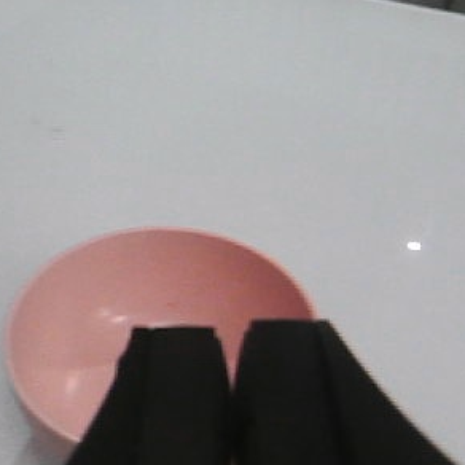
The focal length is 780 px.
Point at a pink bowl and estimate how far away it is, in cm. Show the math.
Location: (148, 276)
Endpoints: (9, 372), (271, 260)
Apparent size = sqrt((271 - 9)^2 + (372 - 260)^2) = 285 px
Physical size ≈ 13.1 cm
Distance = focal length * physical size / apparent size = 780 * 13.1 / 285 = 35.9 cm
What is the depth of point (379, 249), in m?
0.487
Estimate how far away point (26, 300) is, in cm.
34.0
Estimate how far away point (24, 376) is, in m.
0.323
